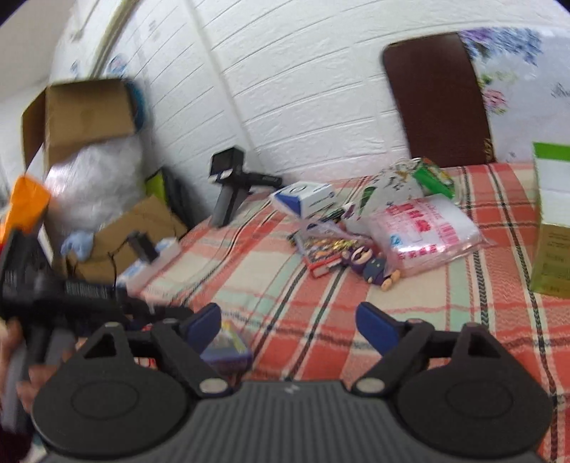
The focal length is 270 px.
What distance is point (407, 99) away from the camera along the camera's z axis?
15.56 inches

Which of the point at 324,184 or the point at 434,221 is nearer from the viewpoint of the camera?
the point at 434,221

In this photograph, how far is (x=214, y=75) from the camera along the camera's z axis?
54.9cm

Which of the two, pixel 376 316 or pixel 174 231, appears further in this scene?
pixel 174 231

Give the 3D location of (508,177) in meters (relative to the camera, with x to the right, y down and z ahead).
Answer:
(0.337, -0.109, 0.300)

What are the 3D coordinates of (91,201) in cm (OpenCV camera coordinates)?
(-56.1, -12.8, 57.5)

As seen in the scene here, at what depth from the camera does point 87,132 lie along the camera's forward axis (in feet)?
1.820

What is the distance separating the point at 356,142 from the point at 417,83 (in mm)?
185

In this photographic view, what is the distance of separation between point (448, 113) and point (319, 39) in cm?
28.5

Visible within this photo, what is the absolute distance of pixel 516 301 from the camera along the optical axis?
15.5cm

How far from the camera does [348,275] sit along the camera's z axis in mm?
279

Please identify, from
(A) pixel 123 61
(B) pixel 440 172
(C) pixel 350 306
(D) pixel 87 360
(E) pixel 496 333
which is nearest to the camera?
(D) pixel 87 360

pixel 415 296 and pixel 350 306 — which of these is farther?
pixel 350 306

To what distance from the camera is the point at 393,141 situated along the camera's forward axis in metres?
0.471

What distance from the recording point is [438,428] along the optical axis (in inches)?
1.48

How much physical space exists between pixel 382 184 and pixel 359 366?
0.227 m

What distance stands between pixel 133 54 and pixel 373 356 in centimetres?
102.8

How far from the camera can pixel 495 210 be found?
25.4 cm

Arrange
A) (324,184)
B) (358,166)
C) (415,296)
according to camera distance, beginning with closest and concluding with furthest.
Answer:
(415,296)
(324,184)
(358,166)

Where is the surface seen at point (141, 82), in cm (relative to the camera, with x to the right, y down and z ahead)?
(-50.2, -54.6, 65.2)

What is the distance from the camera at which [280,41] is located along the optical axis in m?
0.436

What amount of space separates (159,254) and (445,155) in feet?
1.878

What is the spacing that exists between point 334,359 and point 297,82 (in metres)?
0.524
